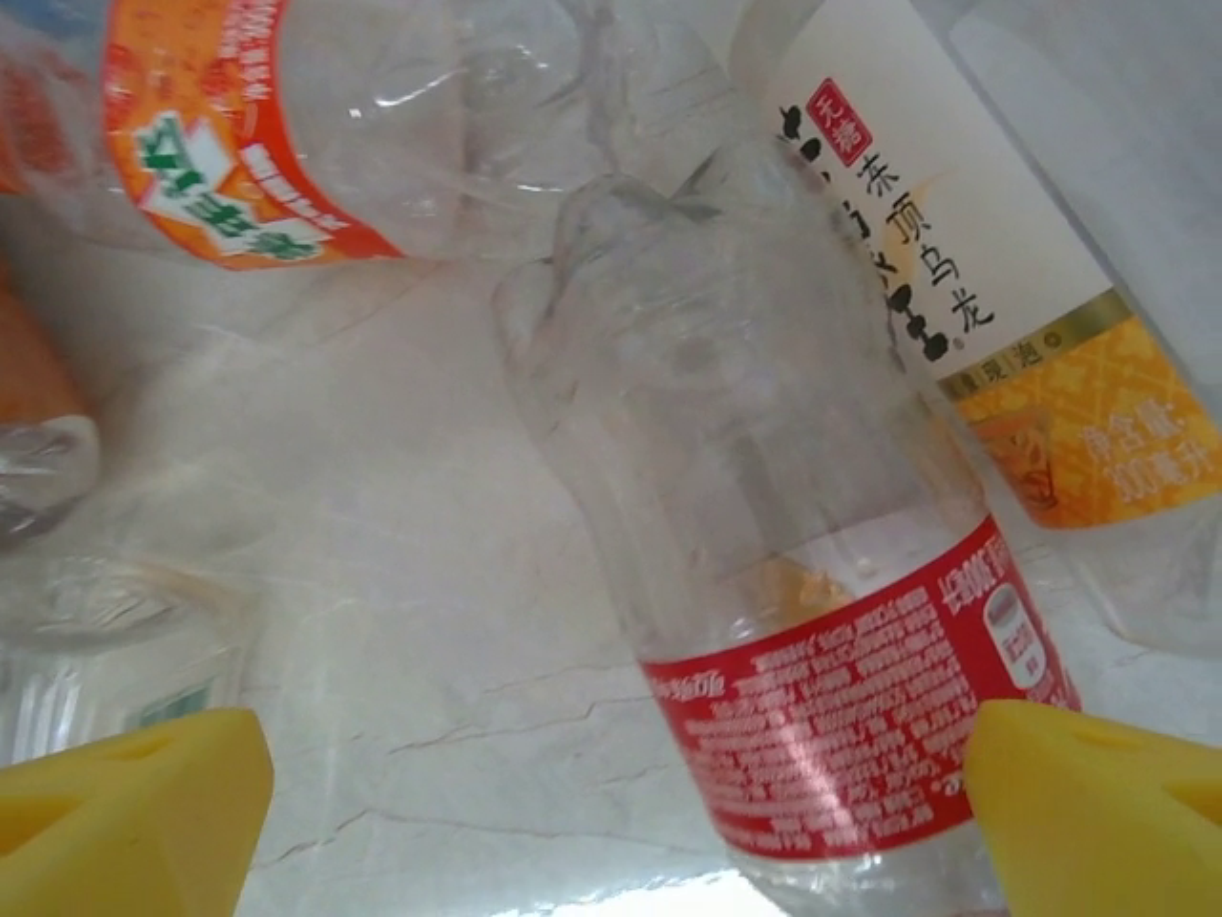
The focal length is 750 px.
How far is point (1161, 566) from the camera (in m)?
0.14
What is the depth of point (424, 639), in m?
0.17
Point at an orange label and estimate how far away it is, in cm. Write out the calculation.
Location: (1096, 430)
Opposite edges: (1032, 336), (1152, 513)
Size in pixels = √((1152 − 1032)² + (513 − 336)²) = 214 px
Physical size ≈ 2.9 cm
Distance from the camera = focal length × physical size ÷ size in pixels = 750 × 2.9 ÷ 214 = 10.2 cm
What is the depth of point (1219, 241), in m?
0.14
